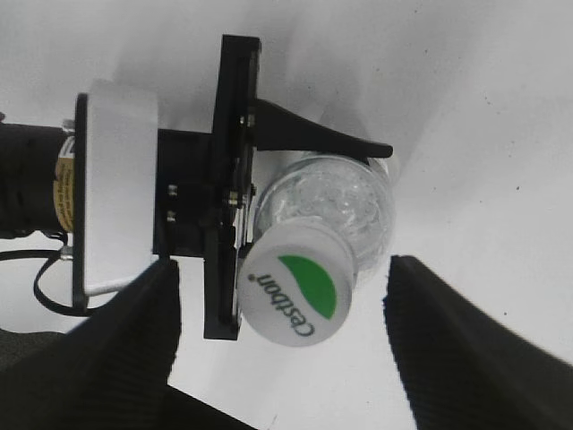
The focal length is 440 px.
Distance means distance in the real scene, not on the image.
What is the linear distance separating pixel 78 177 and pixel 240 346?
0.213 metres

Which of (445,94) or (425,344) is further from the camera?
(445,94)

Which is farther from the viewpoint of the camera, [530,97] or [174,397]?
[174,397]

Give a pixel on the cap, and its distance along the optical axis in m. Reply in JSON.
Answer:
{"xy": [298, 283], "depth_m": 0.107}

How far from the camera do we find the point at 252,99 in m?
0.205

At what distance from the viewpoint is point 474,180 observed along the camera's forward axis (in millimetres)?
261

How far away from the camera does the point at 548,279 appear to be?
0.863 ft

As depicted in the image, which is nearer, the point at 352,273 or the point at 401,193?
the point at 352,273

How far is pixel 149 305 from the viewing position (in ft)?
0.314

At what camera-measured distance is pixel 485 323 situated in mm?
85

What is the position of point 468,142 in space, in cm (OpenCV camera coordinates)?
(10.5, -3.2, 25.7)

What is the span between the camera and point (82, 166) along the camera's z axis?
134 mm

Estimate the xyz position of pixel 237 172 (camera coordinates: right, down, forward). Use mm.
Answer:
(-24, -12, 206)

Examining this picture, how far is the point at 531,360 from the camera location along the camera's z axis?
72mm

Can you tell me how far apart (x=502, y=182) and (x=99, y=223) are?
220 mm

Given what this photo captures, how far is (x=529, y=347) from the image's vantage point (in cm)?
7.8

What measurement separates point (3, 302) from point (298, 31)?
30.1 cm

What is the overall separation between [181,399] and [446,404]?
29.3 cm
